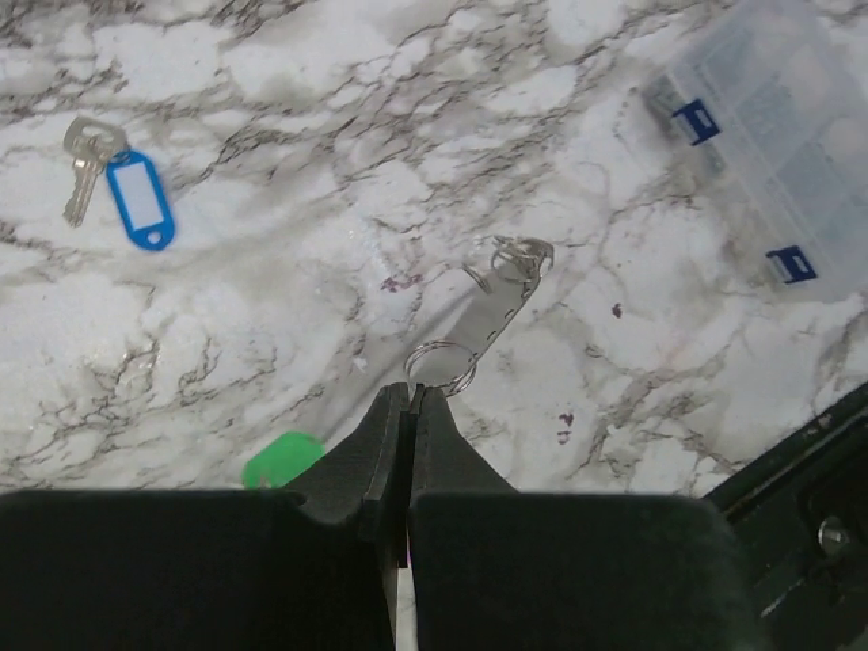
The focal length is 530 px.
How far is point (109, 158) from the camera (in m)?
0.255
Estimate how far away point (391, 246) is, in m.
0.300
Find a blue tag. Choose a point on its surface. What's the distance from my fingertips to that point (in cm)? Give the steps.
Where the fingertips would meet: pixel (414, 399), depth ≈ 14.9 cm
Blue tag: pixel (133, 182), depth ≈ 25.4 cm
Ahead = object depth − fingertip depth = 25.4 − 14.9 = 10.5 cm
Right of the fingertips ≈ -14.0 cm
Down from the fingertips ≈ -9.1 cm
Distance = √(ahead² + right² + down²) = √(10.5² + (-14.0)² + (-9.1)²) = 19.7 cm
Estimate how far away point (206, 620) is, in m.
0.029
